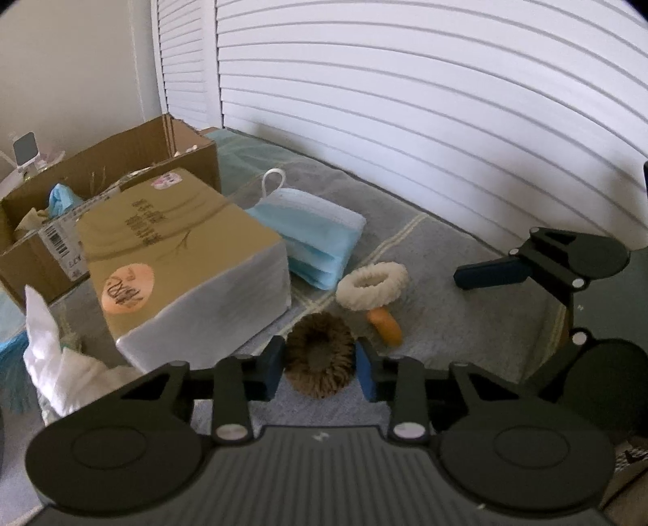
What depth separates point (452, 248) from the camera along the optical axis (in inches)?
9.28

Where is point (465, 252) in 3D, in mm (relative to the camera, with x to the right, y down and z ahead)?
(121, -17, 233)

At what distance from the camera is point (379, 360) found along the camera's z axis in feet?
0.37

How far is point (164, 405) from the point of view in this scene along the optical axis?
64 millimetres

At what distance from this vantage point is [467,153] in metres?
0.23

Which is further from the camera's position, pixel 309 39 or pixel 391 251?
pixel 309 39

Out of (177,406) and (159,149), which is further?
(159,149)

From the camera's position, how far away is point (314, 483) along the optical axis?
0.04 meters

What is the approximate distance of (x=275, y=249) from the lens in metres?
0.15

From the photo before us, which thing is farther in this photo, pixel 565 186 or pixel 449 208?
pixel 449 208

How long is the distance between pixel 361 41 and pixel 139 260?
0.27 metres

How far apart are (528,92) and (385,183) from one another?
18.1 cm

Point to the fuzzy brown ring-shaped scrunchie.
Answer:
[318, 360]

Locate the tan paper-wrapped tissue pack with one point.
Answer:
(174, 251)

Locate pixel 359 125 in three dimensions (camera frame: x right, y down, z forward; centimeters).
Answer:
(4.0, -15.6, 29.2)

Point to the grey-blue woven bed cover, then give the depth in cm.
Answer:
(446, 316), 18.5 cm

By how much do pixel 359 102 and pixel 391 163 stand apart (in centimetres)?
7.3

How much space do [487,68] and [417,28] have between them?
7.2cm

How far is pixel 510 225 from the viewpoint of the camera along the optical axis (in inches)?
9.03

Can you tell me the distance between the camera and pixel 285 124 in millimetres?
370
